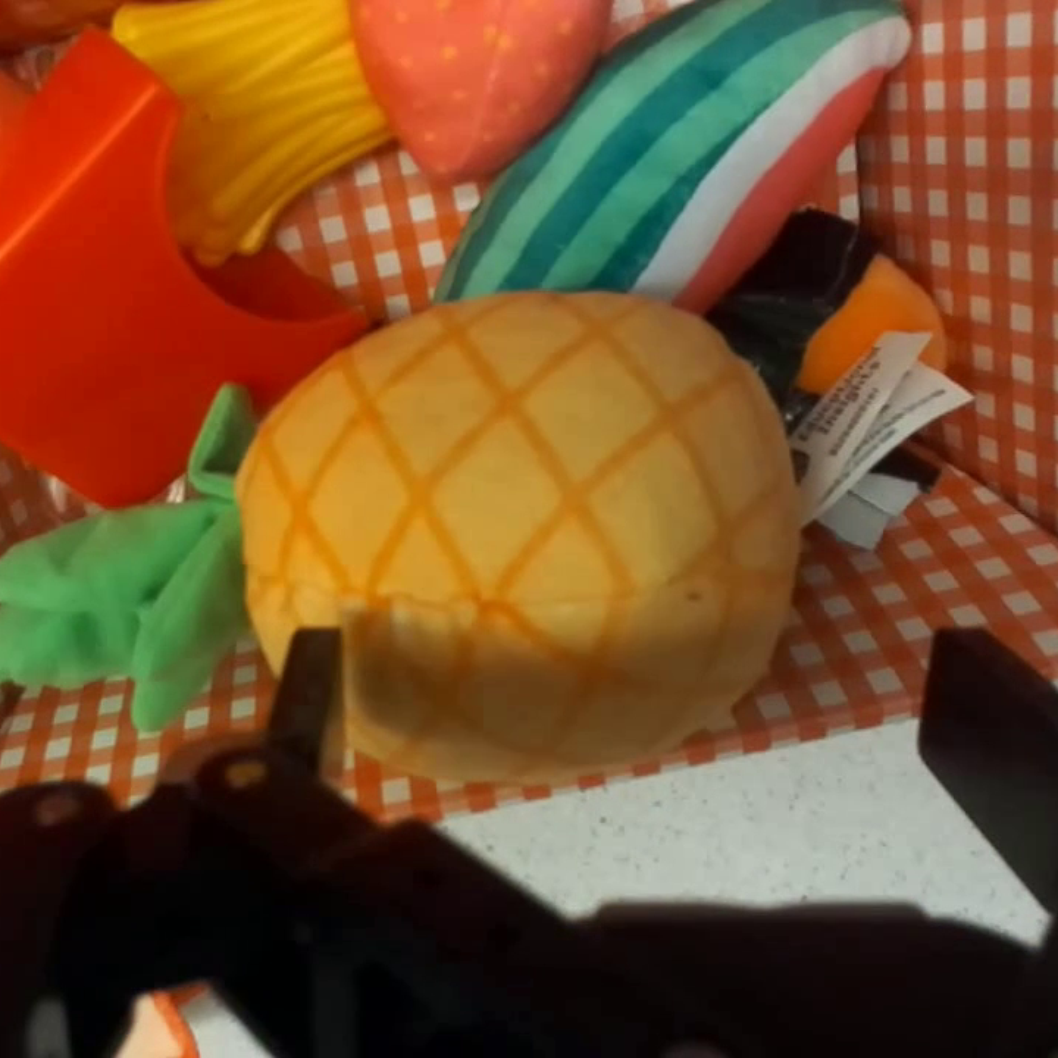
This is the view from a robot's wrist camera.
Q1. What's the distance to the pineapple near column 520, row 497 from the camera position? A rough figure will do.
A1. about 6 in

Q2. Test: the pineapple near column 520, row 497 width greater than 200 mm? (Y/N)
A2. N

